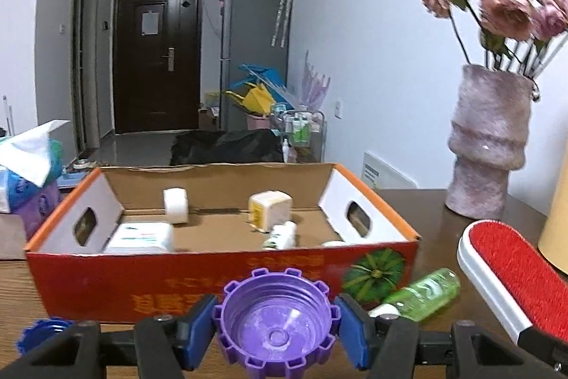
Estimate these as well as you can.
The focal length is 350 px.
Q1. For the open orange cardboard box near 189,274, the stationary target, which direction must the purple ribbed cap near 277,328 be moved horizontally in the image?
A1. Left.

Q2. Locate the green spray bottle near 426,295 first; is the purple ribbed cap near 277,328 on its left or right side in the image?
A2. Left.

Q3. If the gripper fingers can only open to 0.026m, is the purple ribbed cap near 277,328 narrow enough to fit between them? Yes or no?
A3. No.

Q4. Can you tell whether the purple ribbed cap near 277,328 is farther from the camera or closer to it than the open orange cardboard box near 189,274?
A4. Closer.

